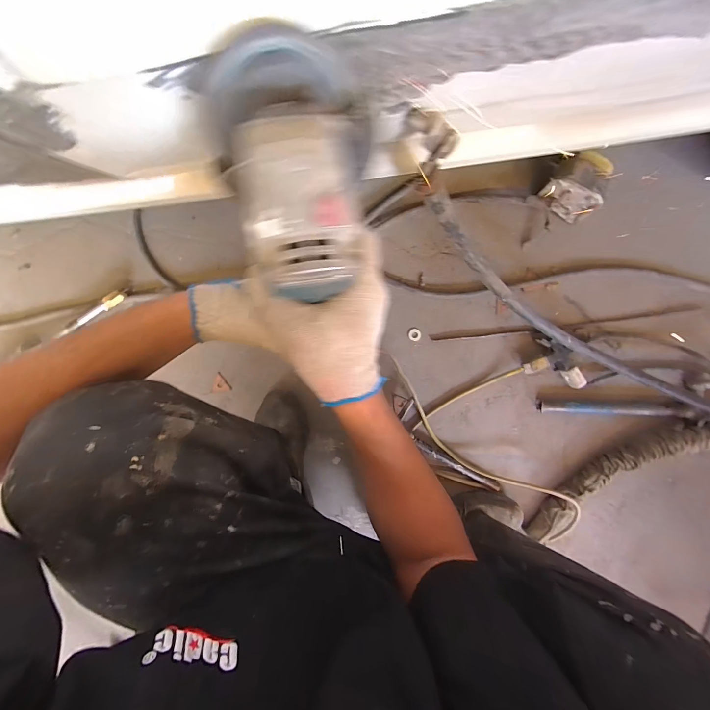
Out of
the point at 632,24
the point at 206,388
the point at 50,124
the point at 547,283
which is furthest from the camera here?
the point at 206,388

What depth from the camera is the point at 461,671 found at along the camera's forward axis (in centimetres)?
21.1

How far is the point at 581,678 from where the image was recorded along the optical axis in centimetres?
22.8

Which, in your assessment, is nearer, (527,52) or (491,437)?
(527,52)

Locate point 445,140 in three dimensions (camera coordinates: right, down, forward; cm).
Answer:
(6.7, -15.9, 23.1)

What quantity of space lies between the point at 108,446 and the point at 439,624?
264mm

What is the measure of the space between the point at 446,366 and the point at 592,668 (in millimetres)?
422

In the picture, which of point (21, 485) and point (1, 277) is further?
point (1, 277)

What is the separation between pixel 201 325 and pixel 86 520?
0.148 meters

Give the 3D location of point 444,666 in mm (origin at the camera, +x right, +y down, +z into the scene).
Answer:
(61, 211, 211)

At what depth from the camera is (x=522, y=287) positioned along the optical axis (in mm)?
576

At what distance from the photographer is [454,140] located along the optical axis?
0.231 metres

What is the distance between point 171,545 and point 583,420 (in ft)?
2.245

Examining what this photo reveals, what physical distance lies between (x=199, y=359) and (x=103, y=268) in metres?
0.245

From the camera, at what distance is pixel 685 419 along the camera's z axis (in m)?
0.613

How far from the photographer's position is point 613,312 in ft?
1.876

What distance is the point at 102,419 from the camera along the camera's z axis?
7.95 inches

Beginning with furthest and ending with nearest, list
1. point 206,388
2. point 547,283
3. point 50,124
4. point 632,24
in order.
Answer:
point 206,388 > point 547,283 > point 50,124 > point 632,24

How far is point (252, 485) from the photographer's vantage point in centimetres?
28.5

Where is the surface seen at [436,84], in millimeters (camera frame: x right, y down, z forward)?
(52, -174, 200)

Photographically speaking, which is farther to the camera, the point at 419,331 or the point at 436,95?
the point at 419,331

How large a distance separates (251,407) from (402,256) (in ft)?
1.350

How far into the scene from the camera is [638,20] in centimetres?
16.5
